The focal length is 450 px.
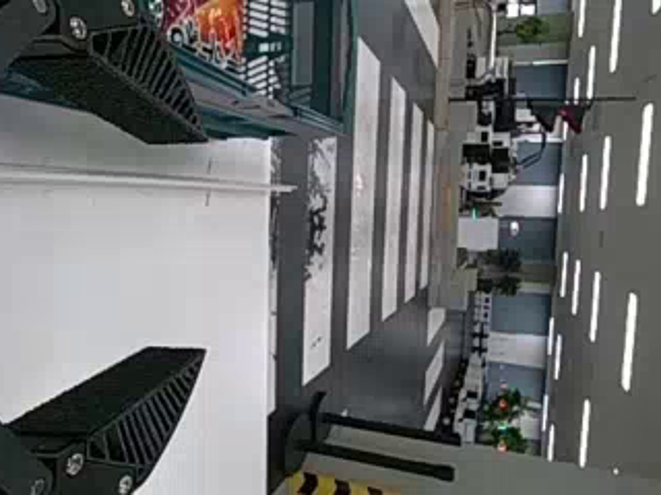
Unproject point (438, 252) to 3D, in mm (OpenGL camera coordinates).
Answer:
(1655, -78, -6738)

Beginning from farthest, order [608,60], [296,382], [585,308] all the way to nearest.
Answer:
[585,308], [608,60], [296,382]

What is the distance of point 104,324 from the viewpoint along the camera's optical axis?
402 millimetres

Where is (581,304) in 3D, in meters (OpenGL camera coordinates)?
(5.256, -1.193, -9.026)

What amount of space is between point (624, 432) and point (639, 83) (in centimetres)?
464.1

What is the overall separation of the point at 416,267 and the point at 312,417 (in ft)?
10.087

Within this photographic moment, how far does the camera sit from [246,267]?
0.602 meters

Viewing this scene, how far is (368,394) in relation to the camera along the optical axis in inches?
153.68

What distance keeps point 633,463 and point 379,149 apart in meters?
4.789

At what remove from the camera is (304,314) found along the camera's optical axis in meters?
2.587

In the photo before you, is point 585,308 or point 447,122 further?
point 585,308

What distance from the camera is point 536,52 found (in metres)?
12.757

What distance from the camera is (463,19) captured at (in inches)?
290.42

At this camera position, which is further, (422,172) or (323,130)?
(422,172)

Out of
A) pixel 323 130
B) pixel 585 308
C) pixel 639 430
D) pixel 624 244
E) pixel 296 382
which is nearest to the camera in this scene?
pixel 323 130

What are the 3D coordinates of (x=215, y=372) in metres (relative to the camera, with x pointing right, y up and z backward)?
(-0.138, -0.152, -0.554)

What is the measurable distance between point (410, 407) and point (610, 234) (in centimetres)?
432.3

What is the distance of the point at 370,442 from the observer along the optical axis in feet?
9.826

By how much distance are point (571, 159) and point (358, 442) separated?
10.987 metres

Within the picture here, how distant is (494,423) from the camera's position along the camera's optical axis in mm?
9784

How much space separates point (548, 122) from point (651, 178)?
4.735ft

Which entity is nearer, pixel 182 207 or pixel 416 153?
pixel 182 207

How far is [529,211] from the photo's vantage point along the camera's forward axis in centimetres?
1312.0
